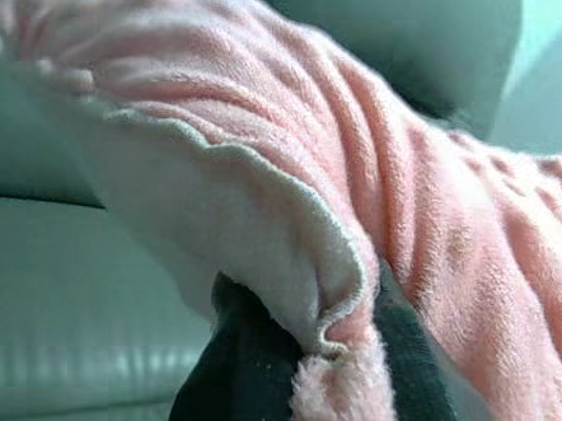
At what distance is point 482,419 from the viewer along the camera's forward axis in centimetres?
6.1

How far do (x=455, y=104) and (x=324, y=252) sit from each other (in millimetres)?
983

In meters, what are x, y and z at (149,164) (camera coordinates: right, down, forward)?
(-0.023, -0.008, 0.092)

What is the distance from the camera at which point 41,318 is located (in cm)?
54.1

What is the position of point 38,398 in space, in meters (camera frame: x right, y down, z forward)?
(-0.231, 0.179, 0.479)

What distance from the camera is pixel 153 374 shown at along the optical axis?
0.556 m

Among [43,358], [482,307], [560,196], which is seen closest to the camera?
[482,307]

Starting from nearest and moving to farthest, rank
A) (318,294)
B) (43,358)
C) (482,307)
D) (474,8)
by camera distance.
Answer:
(318,294)
(482,307)
(43,358)
(474,8)

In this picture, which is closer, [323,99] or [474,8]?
[323,99]

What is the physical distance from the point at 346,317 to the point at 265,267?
0.53 inches

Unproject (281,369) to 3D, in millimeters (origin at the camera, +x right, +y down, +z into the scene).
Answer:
(0, 19, 61)

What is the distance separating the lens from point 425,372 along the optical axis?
0.060 metres

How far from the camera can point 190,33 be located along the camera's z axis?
0.115 m

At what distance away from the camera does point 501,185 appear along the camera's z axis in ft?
0.441

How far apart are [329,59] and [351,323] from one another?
7.6 centimetres

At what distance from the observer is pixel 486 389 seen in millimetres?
86

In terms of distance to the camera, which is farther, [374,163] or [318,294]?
[374,163]

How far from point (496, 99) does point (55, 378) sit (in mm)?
878

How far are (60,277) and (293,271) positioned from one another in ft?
1.923

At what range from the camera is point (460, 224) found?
106mm

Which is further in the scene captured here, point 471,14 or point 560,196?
point 471,14

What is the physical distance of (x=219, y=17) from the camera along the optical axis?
0.415 feet
